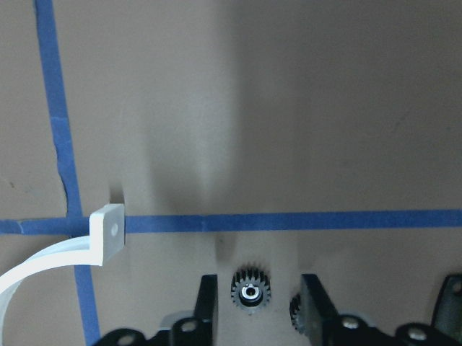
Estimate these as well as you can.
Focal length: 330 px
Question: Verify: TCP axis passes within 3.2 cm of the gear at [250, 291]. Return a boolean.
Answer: True

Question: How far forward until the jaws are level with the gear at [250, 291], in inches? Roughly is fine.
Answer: Approx. 1 in.

